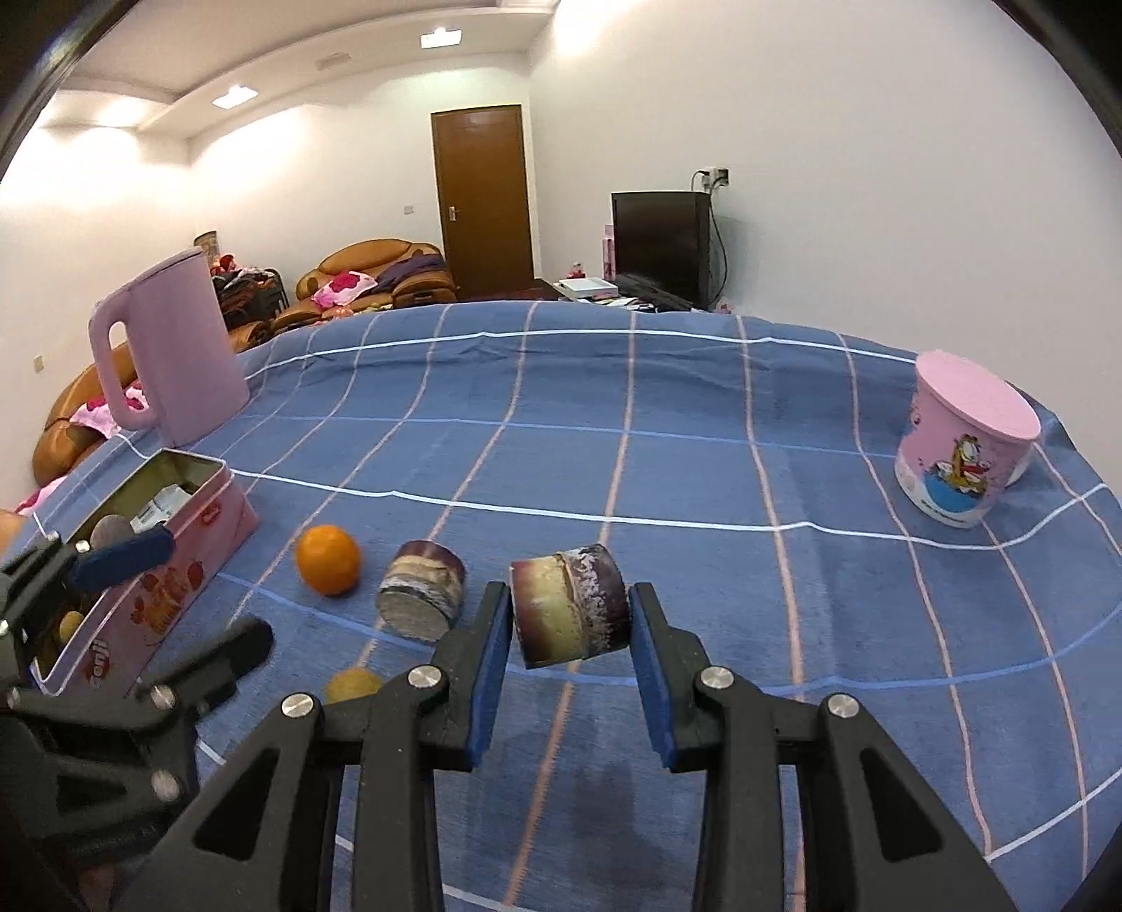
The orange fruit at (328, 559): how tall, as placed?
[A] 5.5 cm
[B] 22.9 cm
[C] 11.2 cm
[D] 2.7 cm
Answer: [D]
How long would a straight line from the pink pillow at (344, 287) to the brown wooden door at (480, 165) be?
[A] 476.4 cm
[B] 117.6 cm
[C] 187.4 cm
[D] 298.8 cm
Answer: [C]
